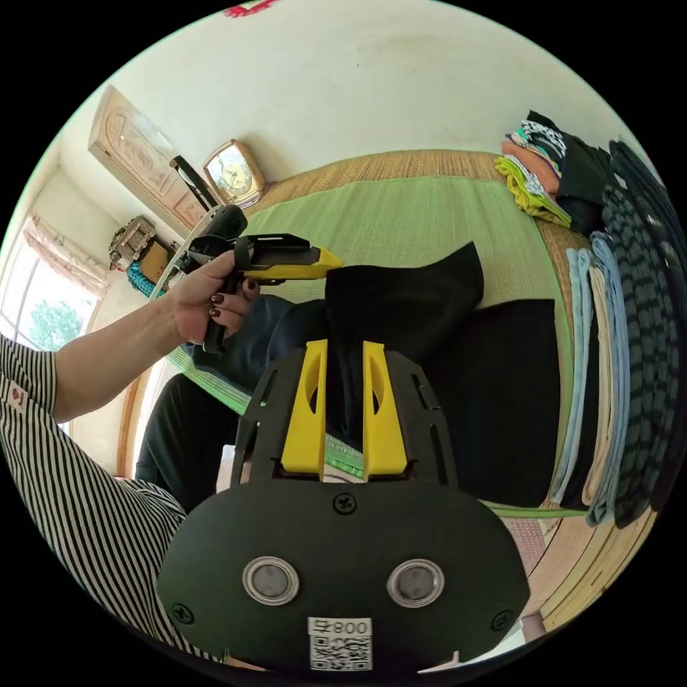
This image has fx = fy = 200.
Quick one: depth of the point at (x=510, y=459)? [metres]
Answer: roughly 0.19 m
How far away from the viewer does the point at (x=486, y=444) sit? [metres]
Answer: roughly 0.21 m
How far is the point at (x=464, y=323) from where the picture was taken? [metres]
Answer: roughly 0.27 m
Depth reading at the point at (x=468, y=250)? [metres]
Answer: roughly 0.29 m
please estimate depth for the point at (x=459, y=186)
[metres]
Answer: roughly 0.39 m
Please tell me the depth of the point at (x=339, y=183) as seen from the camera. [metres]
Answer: roughly 0.58 m
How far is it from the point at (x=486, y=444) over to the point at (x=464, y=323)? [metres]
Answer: roughly 0.17 m
